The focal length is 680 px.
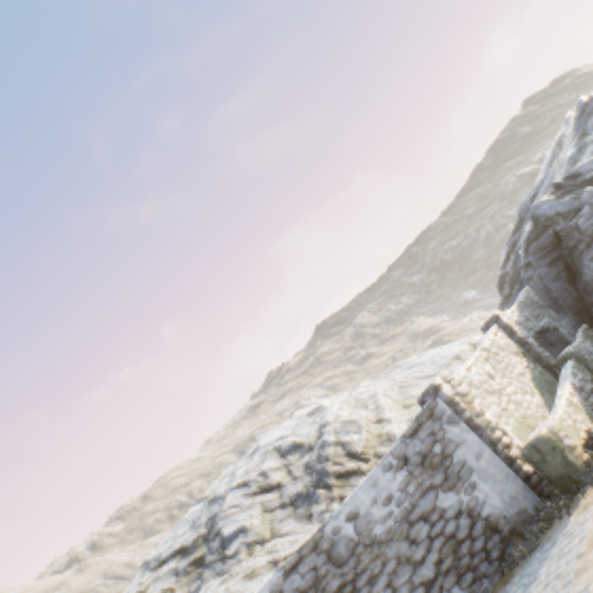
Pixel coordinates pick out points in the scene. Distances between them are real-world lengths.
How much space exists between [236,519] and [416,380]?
9.29 meters

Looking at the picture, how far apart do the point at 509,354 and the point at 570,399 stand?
8.31 feet

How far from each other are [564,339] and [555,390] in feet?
10.5

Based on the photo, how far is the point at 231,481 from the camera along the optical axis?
84.2 ft

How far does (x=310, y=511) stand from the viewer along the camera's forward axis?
20.1m

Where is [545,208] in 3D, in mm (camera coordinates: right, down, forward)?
(8409, -3019, 21777)

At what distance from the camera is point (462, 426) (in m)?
13.6

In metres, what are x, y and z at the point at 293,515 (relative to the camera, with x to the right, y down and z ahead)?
(0.07, 5.97, 20.43)

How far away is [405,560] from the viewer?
43.1 ft

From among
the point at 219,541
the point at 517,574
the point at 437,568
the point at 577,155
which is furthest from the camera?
the point at 577,155

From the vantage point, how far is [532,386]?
1708 centimetres

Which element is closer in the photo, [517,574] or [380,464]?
[517,574]

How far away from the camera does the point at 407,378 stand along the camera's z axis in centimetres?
2807

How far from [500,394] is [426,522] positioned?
3.71m

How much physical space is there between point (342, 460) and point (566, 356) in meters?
7.33

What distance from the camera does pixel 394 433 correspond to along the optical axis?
2115 centimetres

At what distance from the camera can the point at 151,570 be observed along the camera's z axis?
79.6ft

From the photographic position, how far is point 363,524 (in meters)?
13.3

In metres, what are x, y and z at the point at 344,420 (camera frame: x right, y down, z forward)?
(1.73, 3.88, 23.17)

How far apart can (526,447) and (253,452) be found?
16015mm

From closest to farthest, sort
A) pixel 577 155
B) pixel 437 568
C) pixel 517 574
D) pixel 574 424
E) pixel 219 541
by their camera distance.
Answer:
pixel 517 574 → pixel 437 568 → pixel 574 424 → pixel 219 541 → pixel 577 155

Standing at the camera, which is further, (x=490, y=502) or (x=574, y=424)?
(x=574, y=424)

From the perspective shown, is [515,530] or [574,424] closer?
[515,530]
